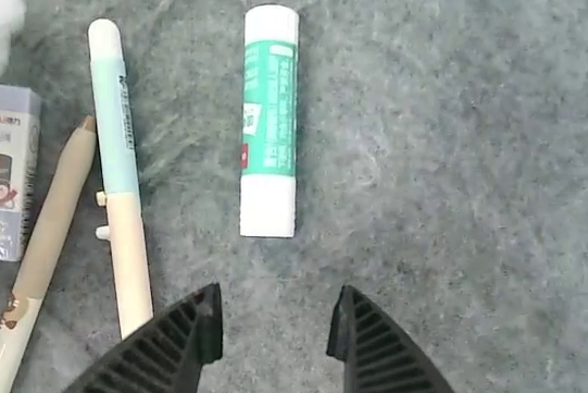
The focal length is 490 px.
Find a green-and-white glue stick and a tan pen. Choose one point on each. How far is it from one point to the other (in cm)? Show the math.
Green-and-white glue stick: pixel (267, 119), depth ~ 17.6 cm
Tan pen: pixel (38, 256), depth ~ 17.7 cm
Offset across the image ~ 9.6 cm
Depth offset = 17.7 - 17.6 = 0.1 cm
Total distance = sqrt(offset across the image**2 + depth offset**2) = sqrt(9.6**2 + 0.1**2) = 9.6 cm
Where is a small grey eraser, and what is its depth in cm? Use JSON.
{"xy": [2, 171], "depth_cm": 17.1}
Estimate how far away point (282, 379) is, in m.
0.189
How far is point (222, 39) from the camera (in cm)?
19.1
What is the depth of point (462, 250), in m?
0.197
